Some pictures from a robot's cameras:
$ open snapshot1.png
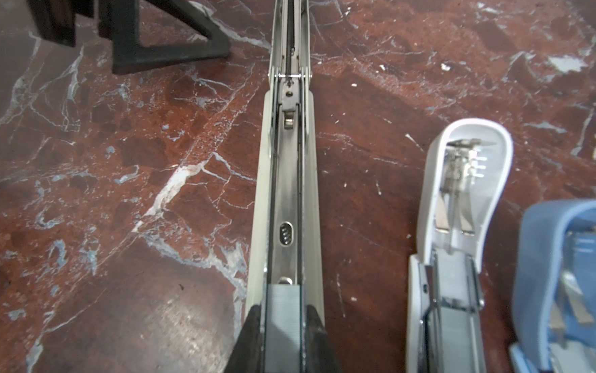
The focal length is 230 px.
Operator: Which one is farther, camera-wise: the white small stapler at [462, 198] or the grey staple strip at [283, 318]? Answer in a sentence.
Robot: Given the white small stapler at [462, 198] and the grey staple strip at [283, 318], the farther one from the lens is the white small stapler.
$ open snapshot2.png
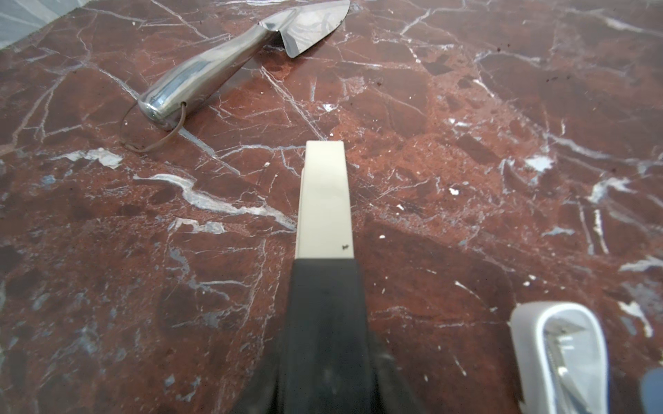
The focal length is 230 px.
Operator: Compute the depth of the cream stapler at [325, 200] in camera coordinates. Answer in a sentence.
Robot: The cream stapler at [325, 200] appears at a camera distance of 11.1 cm.
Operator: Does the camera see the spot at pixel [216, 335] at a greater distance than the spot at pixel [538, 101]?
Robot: no
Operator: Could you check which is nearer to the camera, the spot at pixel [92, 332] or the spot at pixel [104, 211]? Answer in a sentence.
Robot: Of the spot at pixel [104, 211] and the spot at pixel [92, 332], the one nearer the lens is the spot at pixel [92, 332].
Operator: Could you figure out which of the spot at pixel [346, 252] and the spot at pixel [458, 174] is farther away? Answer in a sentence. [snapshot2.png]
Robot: Given the spot at pixel [346, 252] and the spot at pixel [458, 174], the farther one from the lens is the spot at pixel [458, 174].
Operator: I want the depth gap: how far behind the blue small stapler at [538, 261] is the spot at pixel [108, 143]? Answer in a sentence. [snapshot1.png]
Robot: From the camera, the spot at pixel [108, 143] is more distant than the blue small stapler at [538, 261] by 5.5 cm.
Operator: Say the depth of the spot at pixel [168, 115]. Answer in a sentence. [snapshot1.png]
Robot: The spot at pixel [168, 115] has a depth from the camera of 15.1 cm.
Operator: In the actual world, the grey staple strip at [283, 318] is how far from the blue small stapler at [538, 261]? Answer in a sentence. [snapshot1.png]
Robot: The distance separating the grey staple strip at [283, 318] and the blue small stapler at [538, 261] is roughly 9.2 cm.
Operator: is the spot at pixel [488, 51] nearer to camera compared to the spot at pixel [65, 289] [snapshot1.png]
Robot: no
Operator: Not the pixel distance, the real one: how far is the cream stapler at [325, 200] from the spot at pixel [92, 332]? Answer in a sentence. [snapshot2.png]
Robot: As the crow flies, the cream stapler at [325, 200] to the spot at pixel [92, 332] is 13.8 cm.
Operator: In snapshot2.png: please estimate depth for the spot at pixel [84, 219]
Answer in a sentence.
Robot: The camera depth at the spot at pixel [84, 219] is 15.4 cm.
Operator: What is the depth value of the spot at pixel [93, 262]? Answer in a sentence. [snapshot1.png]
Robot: The depth of the spot at pixel [93, 262] is 11.6 cm.
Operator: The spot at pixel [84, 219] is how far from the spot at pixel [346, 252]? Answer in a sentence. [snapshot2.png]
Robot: The actual distance between the spot at pixel [346, 252] and the spot at pixel [84, 219] is close to 17.8 cm.
